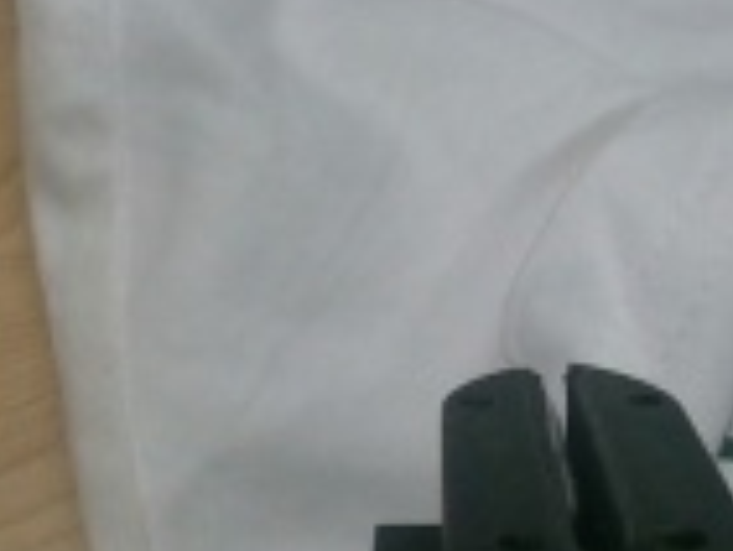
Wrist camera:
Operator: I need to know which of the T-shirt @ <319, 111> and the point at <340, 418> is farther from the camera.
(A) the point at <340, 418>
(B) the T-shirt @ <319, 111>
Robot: B
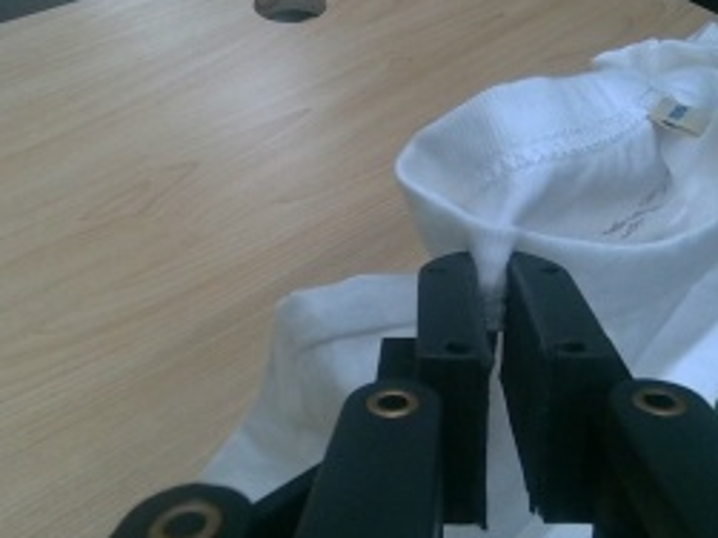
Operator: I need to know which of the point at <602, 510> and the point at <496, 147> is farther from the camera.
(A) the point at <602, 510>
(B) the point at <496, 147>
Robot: B
